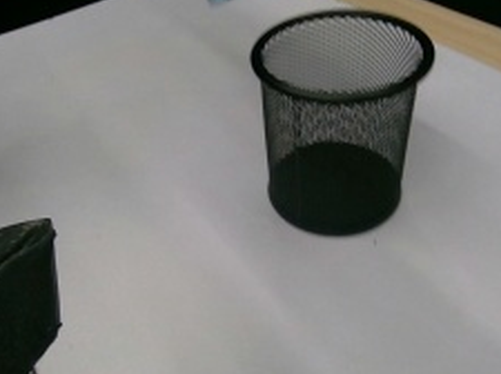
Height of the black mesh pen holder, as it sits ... 0.097m.
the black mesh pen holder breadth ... 0.071m.
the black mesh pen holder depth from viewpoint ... 0.300m.
